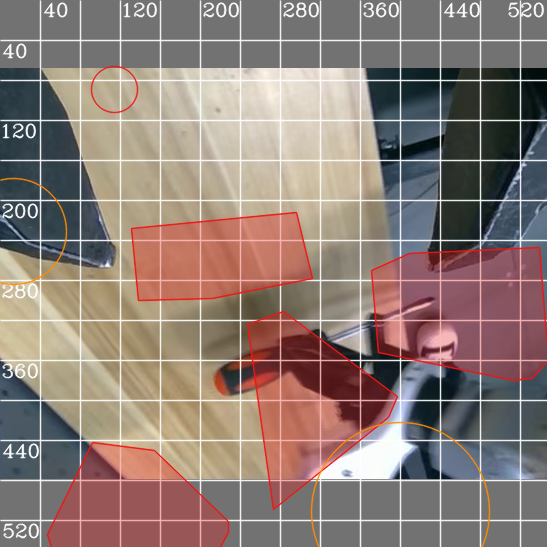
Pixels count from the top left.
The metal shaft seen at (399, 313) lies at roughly 39 cm from the camera.
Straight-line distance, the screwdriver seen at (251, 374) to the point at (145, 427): 12 cm.
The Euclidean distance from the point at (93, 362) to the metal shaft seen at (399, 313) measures 24 cm.
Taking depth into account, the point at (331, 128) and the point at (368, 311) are 16 cm apart.
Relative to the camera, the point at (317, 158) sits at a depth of 31 cm.
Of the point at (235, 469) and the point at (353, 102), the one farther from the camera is the point at (235, 469).
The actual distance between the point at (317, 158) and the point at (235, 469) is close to 33 cm.
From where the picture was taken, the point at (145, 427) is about 42 cm away.
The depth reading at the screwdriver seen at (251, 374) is 37 cm.
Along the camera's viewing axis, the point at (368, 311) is 40 cm out.
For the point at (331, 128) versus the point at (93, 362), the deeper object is the point at (93, 362).
